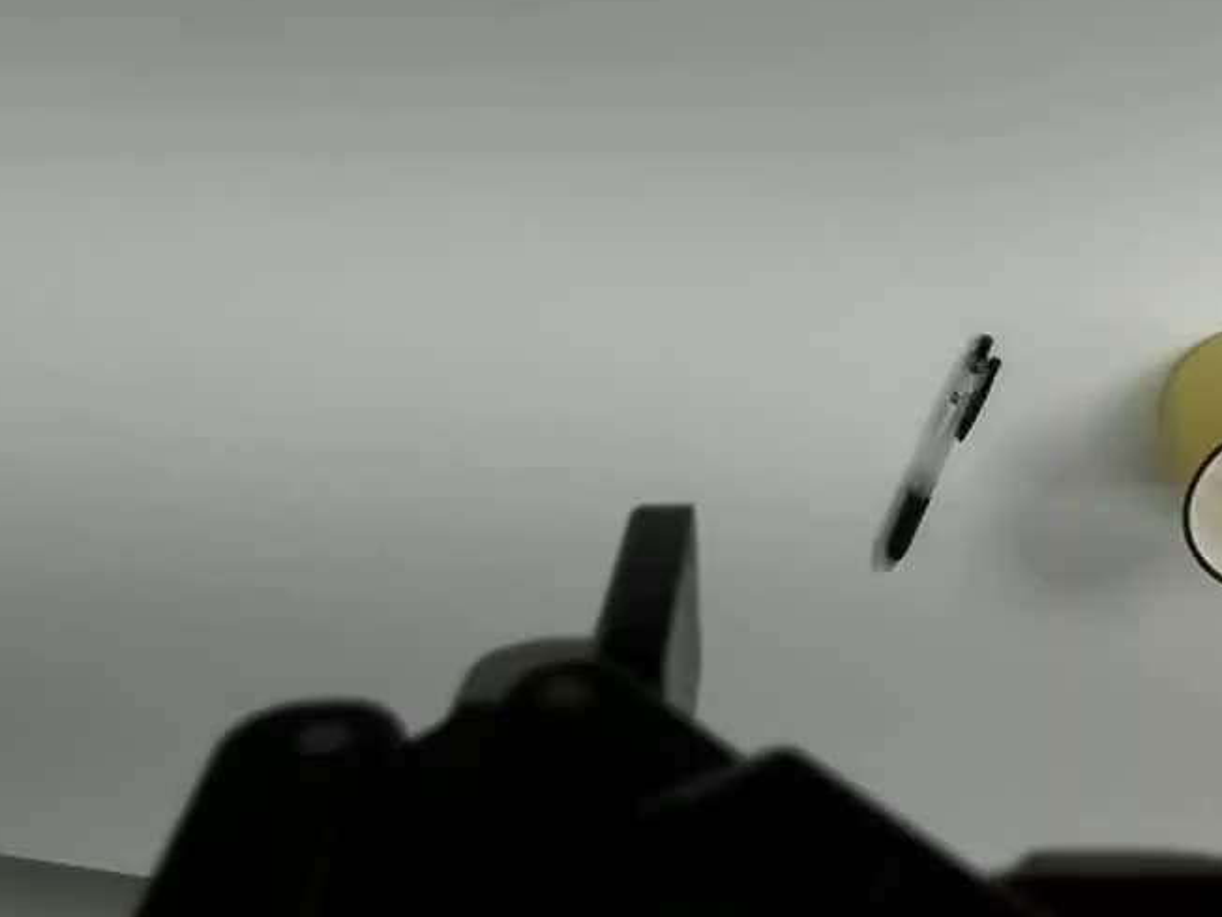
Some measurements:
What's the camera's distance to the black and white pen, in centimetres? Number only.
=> 64.0
